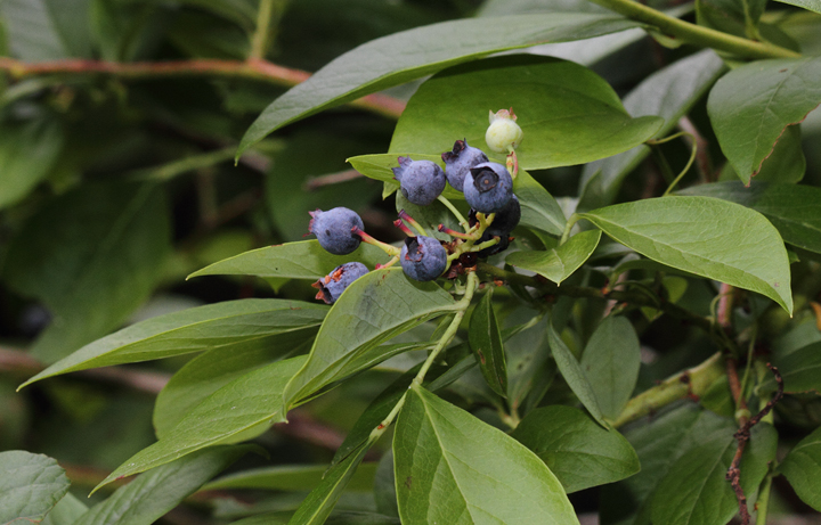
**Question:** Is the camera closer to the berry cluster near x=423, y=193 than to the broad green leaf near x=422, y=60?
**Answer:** Yes.

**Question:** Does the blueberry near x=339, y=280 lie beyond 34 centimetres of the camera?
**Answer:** No.

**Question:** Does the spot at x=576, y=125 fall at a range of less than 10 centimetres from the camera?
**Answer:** No.

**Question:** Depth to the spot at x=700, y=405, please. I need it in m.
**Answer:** About 0.244 metres.

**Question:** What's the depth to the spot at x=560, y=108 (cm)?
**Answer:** Depth: 21.8 centimetres.

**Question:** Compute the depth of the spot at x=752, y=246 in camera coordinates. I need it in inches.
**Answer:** It's roughly 6.8 inches from the lens.

